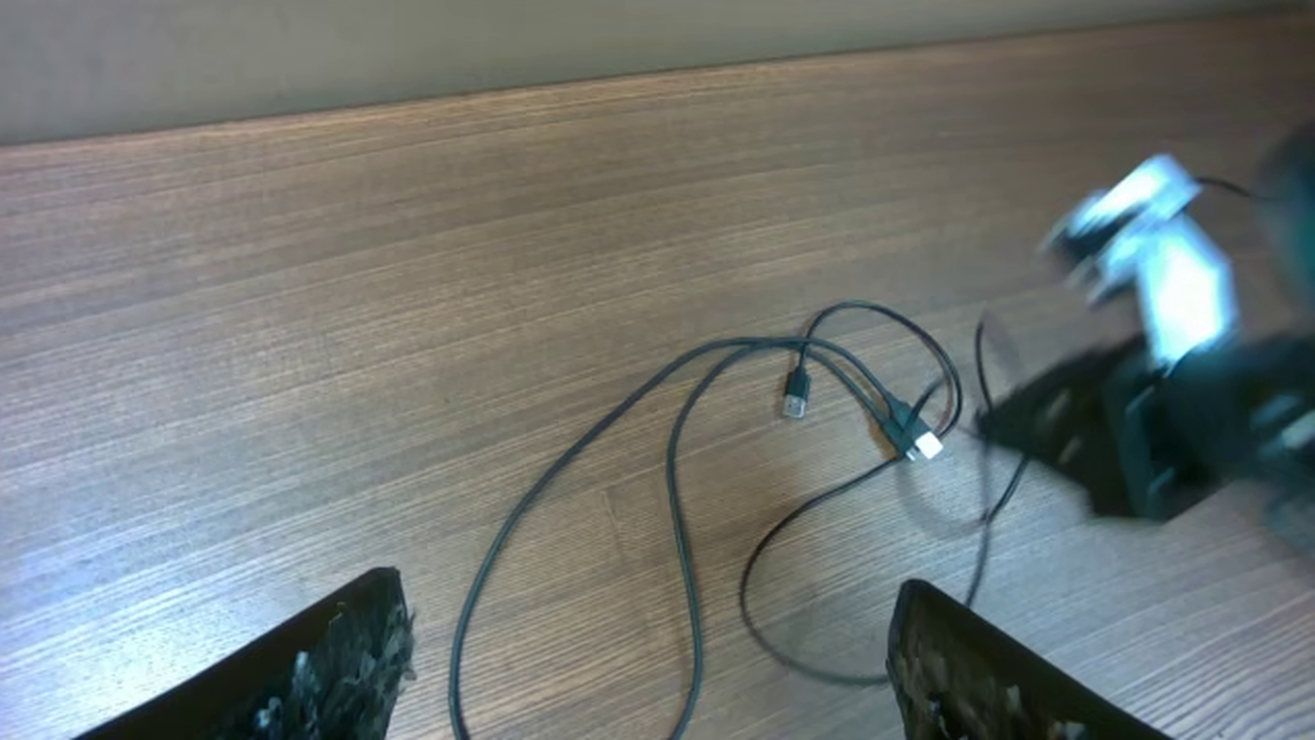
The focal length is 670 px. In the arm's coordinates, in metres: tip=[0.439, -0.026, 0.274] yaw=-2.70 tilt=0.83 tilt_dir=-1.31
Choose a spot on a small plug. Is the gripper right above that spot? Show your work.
Small plug: pixel (796, 381)
Where the gripper would land: (552, 613)
Gap right in the image ≈ 0.147 m
Gap up in the image ≈ 0.145 m
Image right, in the arm's axes = (cos(yaw), sin(yaw)) = (cos(-2.70), sin(-2.70)) = (-0.904, -0.427)
Image up, in the arm's axes = (-sin(yaw), cos(yaw)) = (0.427, -0.904)
Move = gap right × image right + gap up × image up = 0.147 × (-0.904, -0.427) + 0.145 × (0.427, -0.904) = (-0.071, -0.194) m
Goal = tip + move = (0.439, -0.026) + (-0.071, -0.194) = (0.368, -0.220) m
Length of the move = √((-0.071)² + (-0.194)²) = 0.207 m
Lined up (within 0.02 m)? 0.207 ≥ 0.02, so no
